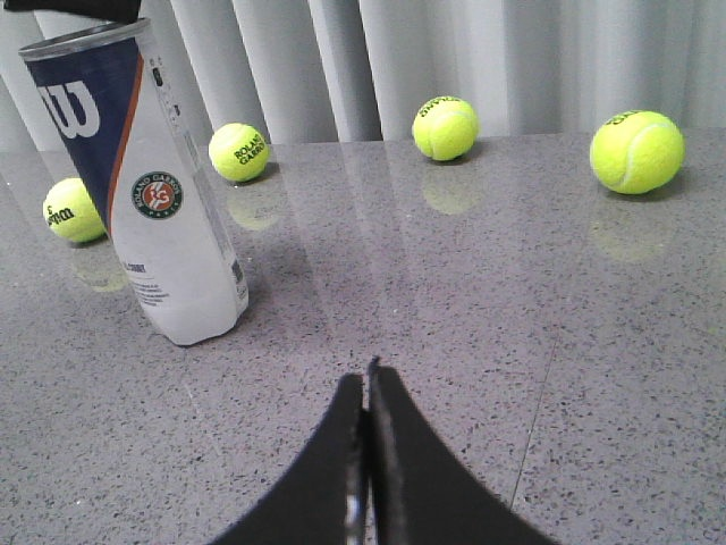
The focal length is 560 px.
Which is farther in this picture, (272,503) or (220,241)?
(220,241)

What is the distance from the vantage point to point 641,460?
10.11 inches

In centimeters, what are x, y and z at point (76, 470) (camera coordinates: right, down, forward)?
(-16.0, 12.0, 31.9)

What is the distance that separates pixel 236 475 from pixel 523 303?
0.676 ft

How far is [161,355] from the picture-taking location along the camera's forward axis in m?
0.397

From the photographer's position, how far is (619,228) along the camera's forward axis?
425 millimetres

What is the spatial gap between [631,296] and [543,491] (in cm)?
15.8

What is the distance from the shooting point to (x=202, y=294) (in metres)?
0.380

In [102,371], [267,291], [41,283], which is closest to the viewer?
[102,371]

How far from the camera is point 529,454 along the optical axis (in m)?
0.270

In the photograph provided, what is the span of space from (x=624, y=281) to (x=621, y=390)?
101 millimetres

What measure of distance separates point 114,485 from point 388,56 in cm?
53.8

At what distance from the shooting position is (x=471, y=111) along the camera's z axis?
1.905 feet

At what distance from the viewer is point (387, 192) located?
56.7 cm

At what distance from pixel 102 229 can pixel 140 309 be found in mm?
188

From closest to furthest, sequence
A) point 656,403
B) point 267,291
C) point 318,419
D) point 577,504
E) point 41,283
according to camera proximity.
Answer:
1. point 577,504
2. point 656,403
3. point 318,419
4. point 267,291
5. point 41,283

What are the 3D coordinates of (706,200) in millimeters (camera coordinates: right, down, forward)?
(269, -46, 437)

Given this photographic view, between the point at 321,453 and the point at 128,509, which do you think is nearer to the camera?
the point at 321,453

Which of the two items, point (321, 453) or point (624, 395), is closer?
point (321, 453)

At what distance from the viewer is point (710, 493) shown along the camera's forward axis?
237mm

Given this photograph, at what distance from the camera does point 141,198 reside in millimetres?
337

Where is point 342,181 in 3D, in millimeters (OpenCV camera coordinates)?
(-19, -87, 617)

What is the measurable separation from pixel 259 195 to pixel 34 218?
0.989ft
